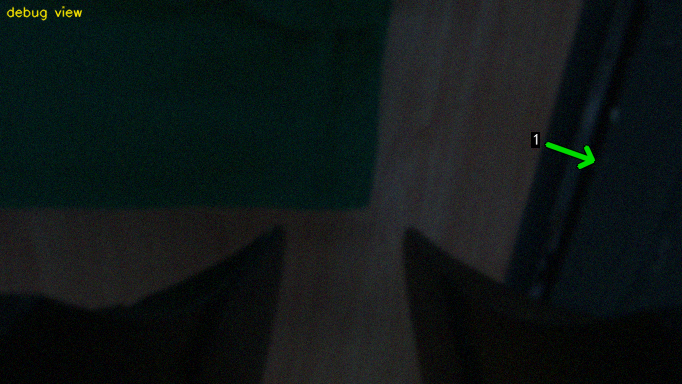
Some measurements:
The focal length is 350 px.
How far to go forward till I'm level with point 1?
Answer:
That'd be 6.9 centimeters.
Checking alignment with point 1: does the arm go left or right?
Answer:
For point 1, it's right.
